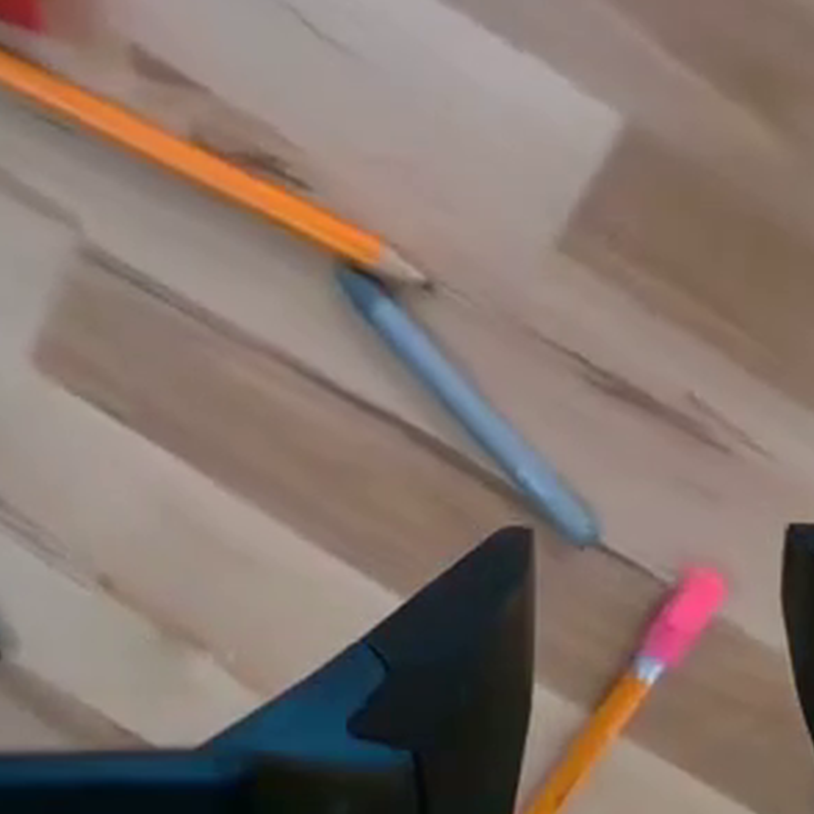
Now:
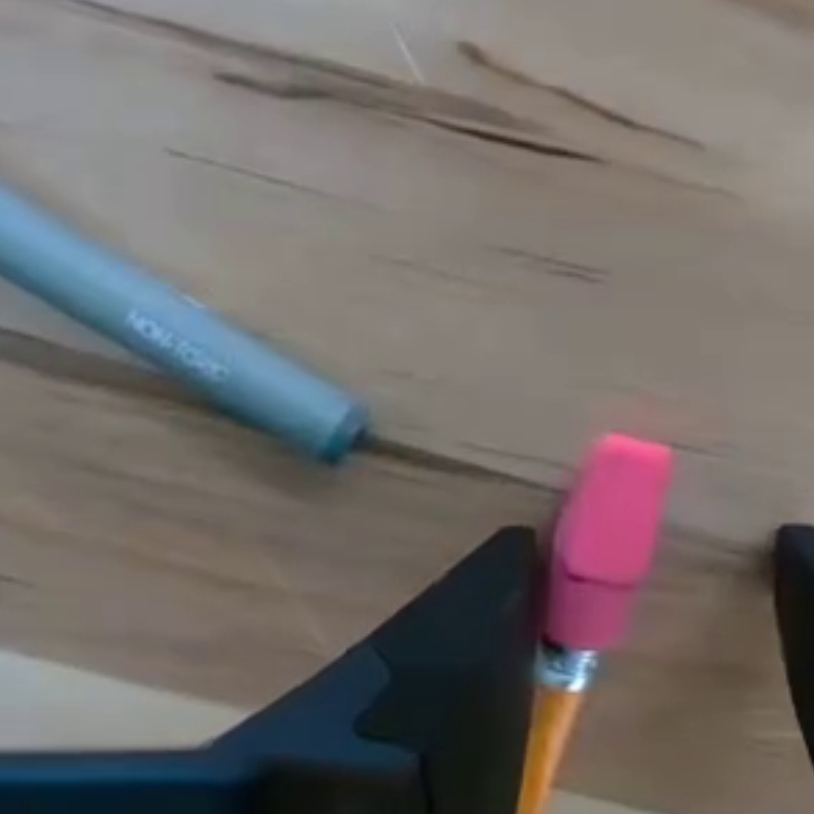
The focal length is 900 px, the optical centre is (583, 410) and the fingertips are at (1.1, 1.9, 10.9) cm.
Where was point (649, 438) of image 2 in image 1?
[717, 573]
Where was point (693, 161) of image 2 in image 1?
[768, 462]
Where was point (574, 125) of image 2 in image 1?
[724, 435]
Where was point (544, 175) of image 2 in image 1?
[705, 452]
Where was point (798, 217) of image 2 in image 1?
[812, 498]
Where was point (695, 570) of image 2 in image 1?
[727, 642]
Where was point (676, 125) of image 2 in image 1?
[762, 444]
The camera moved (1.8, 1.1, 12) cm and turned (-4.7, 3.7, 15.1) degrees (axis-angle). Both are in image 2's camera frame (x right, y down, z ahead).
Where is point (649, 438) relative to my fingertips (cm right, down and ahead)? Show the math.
In image 1: (717, 573)
Lens distortion: small
Corrected for the turn = (717, 573) rotated by (4.7, -3.7, -15.1) degrees = (685, 465)
Shift in x = 685 - 649 = 36 px
Pixels from centre = 685 - 583 = 102 px
Depth = (focal length * move right - pixels from centre * move ahead) / shift = (900 * 1.8 - 102 * 12) / 36 = (1620 - 1224) / 36 = 396 / 36 = 11.0 cm
Right of the camera = (x - centre x) * depth / focal length = (649 - 583) * 11.0 / 900 = 0.8 cm
Down from the camera = (y - centre y) * depth / focal length = (438 - 410) * 11.0 / 900 = 0.3 cm
Offset = (right, down, depth) - fingertips = (0.8, 0.3, 11.0) - (1.1, 1.9, 10.9) = (-0.3, -1.6, 0.1) cm
Between the fingers? maybe
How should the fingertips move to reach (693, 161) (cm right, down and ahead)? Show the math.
In image 1: (768, 462)
Lens distortion: small
Corrected for the turn = (768, 462) rotated by (4.7, -3.7, -15.1) degrees = (706, 347)
Shift in y = 347 - 161 = 186 px
Pixels from centre = 347 - 410 = -63 px
Depth = (focal length * move down - pixels from centre * move ahead) / shift = (900 * 1.1 - (-63) * 12) / 186 = (990 - (-756)) / 186 = 1746 / 186 = 9.4 cm
Right of the camera = (x - centre x) * depth / focal length = (693 - 583) * 9.4 / 900 = 1.1 cm
Down from the camera = (y - centre y) * depth / focal length = (161 - 410) * 9.4 / 900 = -2.6 cm
Offset = (right, down, depth) - fingertips = (1.1, -2.6, 9.4) - (1.1, 1.9, 10.9) = (0.0, -4.5, -1.5) cm
Between the fingers? no
